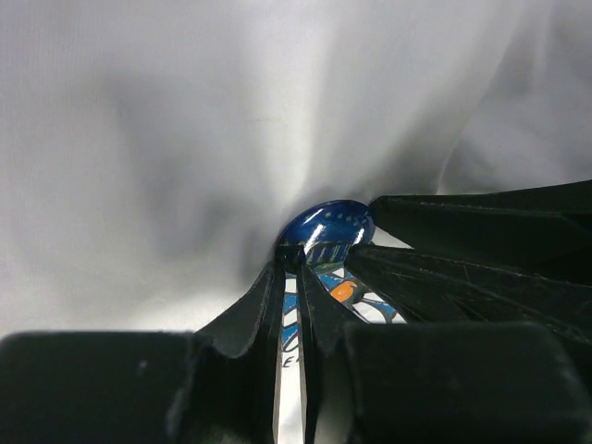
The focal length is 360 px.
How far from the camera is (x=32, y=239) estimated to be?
0.097 m

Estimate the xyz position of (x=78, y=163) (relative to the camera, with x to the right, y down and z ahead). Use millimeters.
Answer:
(-56, -15, 91)

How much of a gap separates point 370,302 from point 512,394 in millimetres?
162

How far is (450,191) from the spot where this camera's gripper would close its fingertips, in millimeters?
79

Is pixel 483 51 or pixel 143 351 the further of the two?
pixel 483 51

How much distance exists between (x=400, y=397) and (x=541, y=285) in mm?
93

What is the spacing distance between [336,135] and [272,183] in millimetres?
27

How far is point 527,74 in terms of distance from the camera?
0.455ft

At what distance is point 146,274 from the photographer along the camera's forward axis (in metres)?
0.122

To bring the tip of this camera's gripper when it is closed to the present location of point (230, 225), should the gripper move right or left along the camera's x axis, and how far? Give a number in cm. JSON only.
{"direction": "left", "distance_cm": 1.9}

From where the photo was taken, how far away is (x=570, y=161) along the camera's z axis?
0.144m

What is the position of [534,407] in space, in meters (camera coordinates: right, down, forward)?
(0.020, 0.015, 0.030)

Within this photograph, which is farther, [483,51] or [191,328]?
[191,328]

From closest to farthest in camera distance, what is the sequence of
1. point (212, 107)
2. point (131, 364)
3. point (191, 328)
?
point (131, 364)
point (212, 107)
point (191, 328)

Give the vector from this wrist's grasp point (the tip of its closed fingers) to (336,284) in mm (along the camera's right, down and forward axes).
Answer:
(22, 11, 24)

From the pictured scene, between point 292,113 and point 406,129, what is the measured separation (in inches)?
1.82

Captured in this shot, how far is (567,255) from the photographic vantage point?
122mm

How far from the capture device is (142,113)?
3.60 inches

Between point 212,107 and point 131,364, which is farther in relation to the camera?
point 212,107

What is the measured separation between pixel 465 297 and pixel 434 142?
0.200 ft

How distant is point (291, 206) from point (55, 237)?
0.240 feet

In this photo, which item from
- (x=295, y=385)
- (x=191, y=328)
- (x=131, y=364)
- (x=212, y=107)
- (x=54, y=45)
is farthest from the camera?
(x=295, y=385)

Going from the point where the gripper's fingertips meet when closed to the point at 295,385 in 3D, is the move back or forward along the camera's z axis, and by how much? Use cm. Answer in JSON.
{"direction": "forward", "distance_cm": 6.6}

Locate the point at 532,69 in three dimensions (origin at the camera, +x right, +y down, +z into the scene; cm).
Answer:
(9.1, -5.9, 13.8)

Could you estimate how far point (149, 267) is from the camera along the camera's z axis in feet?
0.396

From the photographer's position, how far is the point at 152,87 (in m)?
0.089

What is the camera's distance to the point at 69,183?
9.3cm
